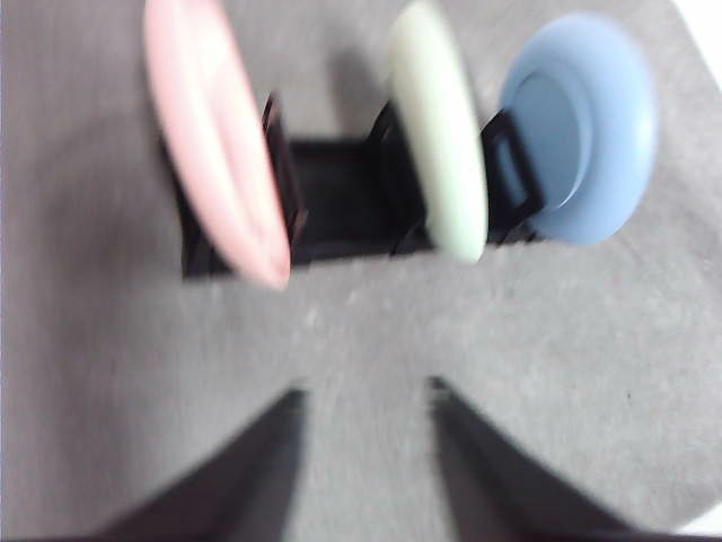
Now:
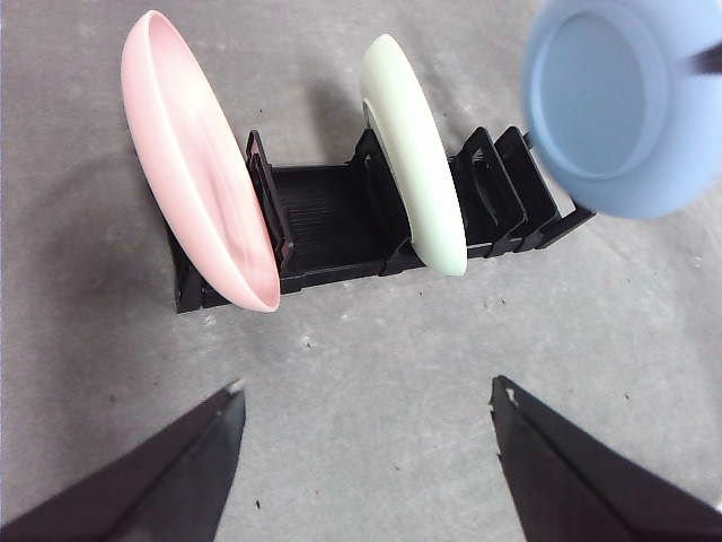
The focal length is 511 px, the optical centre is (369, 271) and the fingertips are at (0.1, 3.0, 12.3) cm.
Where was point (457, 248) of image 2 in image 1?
[476, 232]
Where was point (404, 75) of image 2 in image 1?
[435, 48]
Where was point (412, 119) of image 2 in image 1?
[442, 91]
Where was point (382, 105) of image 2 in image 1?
[412, 77]
